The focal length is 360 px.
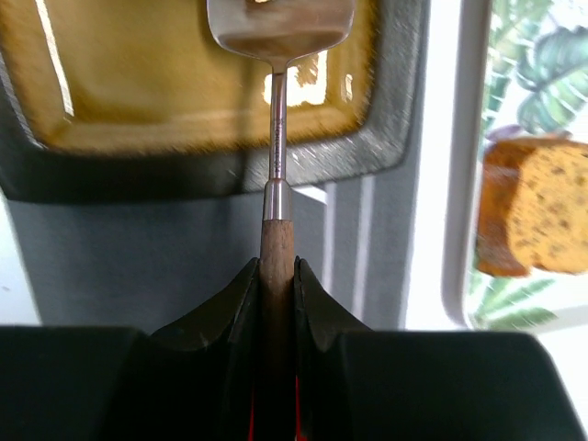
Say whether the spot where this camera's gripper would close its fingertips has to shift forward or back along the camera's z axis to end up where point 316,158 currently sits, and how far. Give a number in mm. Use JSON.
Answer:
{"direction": "forward", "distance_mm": 29}

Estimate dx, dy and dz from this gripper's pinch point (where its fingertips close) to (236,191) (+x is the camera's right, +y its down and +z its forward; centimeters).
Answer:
(-2.2, -3.3, 2.5)

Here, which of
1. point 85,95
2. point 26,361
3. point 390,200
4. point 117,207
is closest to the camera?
point 26,361

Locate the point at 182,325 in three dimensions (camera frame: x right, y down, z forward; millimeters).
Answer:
(-25, 22, 79)

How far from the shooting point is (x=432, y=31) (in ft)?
0.622

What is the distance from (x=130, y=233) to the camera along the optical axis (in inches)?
7.49

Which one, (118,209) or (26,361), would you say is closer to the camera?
(26,361)

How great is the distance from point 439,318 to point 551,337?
0.108 metres

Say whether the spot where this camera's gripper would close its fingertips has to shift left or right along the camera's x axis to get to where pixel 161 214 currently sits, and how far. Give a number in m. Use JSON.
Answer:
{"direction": "left", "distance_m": 0.064}

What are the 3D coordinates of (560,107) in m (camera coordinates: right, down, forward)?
(0.160, -0.071, 0.214)

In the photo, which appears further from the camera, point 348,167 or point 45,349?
point 348,167

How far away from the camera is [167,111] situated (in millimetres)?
171

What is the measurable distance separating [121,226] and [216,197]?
0.056m

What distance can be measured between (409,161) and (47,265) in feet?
0.678

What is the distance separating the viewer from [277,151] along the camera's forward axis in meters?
0.128

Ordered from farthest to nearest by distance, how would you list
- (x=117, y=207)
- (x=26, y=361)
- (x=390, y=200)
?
(x=390, y=200)
(x=117, y=207)
(x=26, y=361)

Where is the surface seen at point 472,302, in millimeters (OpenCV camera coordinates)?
(126, 54, 253)

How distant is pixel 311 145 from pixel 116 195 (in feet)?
0.313

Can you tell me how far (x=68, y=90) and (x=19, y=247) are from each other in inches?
3.41

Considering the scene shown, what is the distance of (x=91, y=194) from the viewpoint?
164 millimetres

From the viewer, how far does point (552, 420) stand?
0.096 feet

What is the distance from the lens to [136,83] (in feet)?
0.541

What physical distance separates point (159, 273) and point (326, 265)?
97mm

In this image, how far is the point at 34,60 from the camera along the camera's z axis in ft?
0.494

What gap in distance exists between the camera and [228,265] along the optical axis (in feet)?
0.680

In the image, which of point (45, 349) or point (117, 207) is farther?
point (117, 207)

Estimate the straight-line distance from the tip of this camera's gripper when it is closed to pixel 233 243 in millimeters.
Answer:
61
